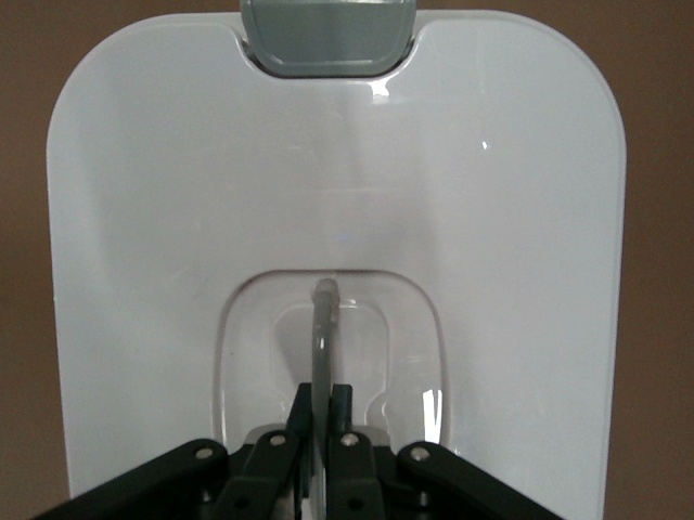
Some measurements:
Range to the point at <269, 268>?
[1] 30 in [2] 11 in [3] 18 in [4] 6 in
[4] 6 in
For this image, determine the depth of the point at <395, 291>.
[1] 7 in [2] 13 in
[1] 7 in
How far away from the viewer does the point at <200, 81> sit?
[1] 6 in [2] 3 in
[1] 6 in
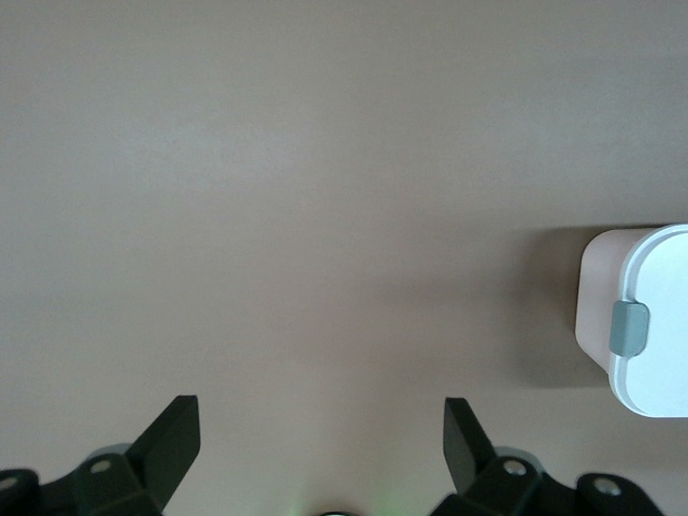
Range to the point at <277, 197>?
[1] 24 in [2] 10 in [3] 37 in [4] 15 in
[1] 24 in
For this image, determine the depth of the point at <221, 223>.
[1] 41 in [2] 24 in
[2] 24 in
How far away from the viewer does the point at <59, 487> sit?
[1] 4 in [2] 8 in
[1] 4 in
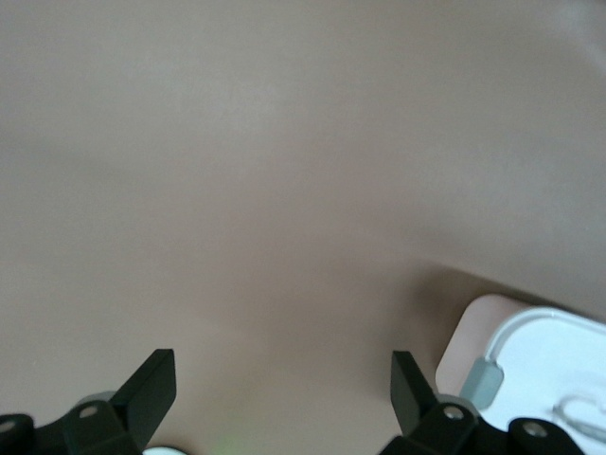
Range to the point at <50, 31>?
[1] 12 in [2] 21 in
[2] 21 in
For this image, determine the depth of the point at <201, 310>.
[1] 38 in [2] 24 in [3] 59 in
[2] 24 in
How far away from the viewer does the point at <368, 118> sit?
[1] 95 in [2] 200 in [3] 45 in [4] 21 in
[4] 21 in
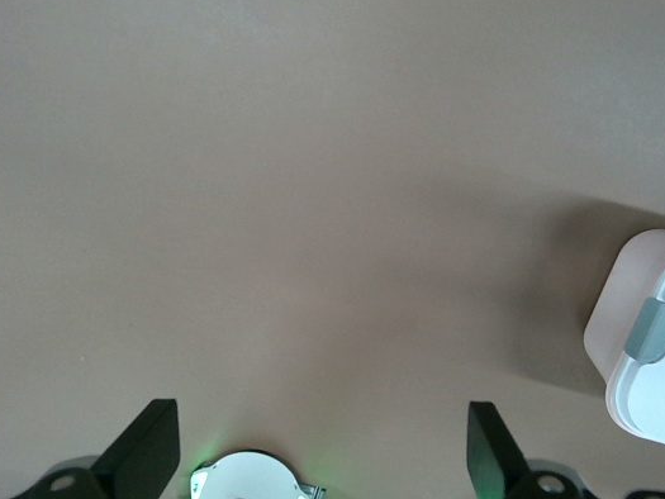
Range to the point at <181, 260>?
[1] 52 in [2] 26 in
[2] 26 in
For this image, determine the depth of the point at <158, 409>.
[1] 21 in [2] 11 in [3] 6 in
[3] 6 in
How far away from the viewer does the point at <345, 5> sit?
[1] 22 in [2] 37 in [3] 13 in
[1] 22 in
